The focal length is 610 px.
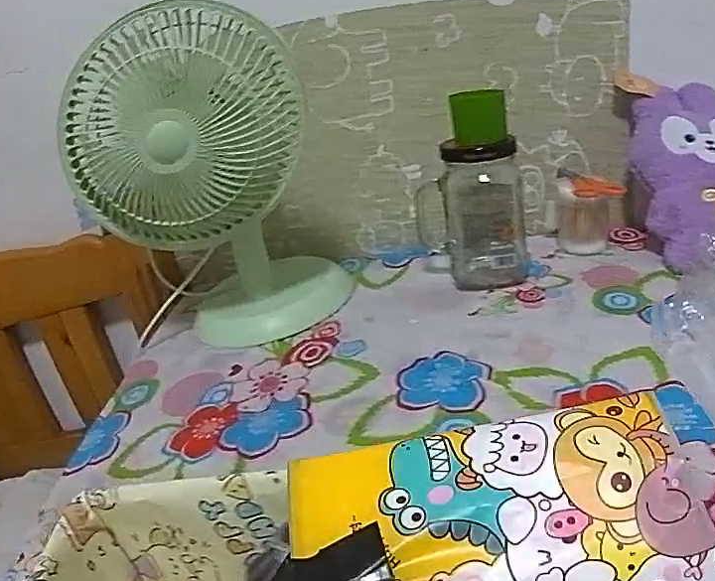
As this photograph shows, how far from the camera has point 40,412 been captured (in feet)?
2.814

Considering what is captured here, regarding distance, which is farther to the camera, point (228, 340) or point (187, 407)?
point (228, 340)

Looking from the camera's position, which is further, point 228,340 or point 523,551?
point 228,340

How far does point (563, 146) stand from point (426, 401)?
0.380m

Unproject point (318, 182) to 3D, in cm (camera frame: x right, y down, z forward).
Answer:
(-4.9, -12.6, 71.0)

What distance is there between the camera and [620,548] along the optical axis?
89 mm

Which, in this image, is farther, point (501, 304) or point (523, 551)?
point (501, 304)

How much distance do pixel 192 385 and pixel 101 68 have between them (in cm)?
28.8

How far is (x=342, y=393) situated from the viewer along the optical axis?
0.469 meters

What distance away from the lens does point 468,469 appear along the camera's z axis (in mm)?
106

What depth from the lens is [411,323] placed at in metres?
0.553

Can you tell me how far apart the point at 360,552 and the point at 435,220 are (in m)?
0.631

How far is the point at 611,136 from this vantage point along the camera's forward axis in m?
0.645

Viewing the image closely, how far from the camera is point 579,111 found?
640 millimetres

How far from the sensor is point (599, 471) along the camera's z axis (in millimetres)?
99

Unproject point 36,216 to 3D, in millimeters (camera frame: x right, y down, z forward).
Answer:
(-442, -117, 750)

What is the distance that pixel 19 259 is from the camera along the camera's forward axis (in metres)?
0.743

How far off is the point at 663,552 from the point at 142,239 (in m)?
0.510

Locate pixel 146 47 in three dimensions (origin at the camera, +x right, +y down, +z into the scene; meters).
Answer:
(-0.175, -0.196, 0.443)

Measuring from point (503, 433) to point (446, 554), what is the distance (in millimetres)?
26

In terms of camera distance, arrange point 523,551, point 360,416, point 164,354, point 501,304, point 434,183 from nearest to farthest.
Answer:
1. point 523,551
2. point 360,416
3. point 501,304
4. point 164,354
5. point 434,183

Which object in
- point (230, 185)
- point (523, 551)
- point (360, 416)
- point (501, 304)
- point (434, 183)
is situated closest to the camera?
point (523, 551)

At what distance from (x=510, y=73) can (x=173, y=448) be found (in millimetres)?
504
